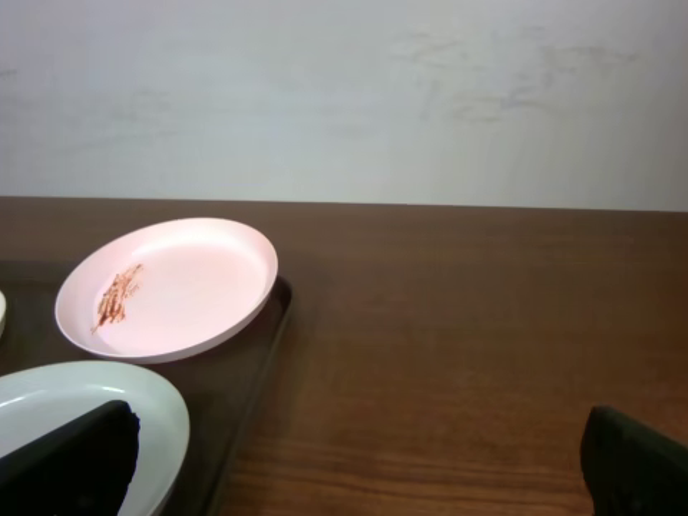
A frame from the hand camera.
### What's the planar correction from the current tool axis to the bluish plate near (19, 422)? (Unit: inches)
Left by 8.7 inches, down by 6.0 inches.

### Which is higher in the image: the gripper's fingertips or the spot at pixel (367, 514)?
The gripper's fingertips.

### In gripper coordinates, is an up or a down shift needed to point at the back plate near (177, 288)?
Down.

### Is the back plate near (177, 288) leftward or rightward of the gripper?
Left.

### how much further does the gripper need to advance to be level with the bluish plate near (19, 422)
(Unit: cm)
15.4 centimeters.

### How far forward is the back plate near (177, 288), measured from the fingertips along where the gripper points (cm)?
30.3 centimeters.

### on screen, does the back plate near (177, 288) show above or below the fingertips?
Above.

